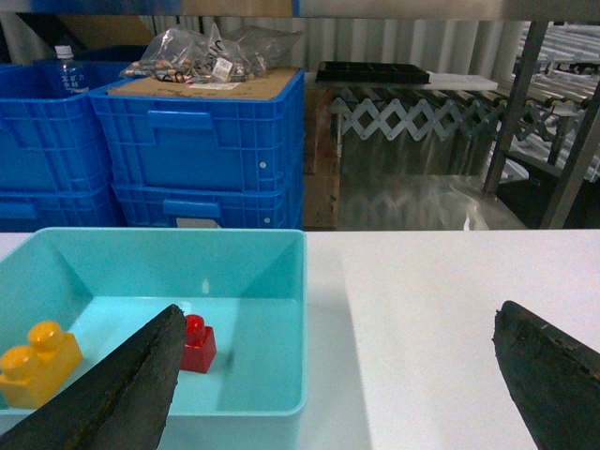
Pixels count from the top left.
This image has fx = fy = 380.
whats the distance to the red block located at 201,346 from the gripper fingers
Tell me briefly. The red block located at 201,346 sits 0.300 metres from the gripper's fingertips.
